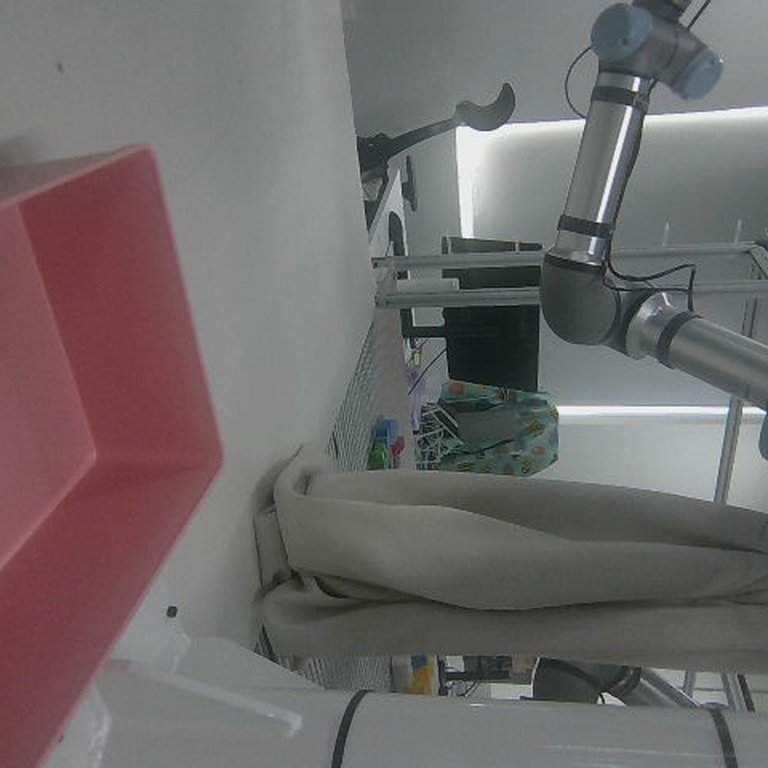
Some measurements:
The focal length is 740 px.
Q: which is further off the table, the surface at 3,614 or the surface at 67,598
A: The surface at 67,598.
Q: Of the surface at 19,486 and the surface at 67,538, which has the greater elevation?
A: The surface at 67,538.
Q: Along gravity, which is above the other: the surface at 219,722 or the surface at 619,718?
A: The surface at 619,718.
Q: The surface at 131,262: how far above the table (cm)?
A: 6.9 centimetres.
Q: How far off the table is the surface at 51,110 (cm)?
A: 0.0 centimetres.
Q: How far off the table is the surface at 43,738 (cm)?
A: 9.6 centimetres.
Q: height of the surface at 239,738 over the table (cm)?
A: 12.1 centimetres.
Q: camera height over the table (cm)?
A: 32.2 centimetres.
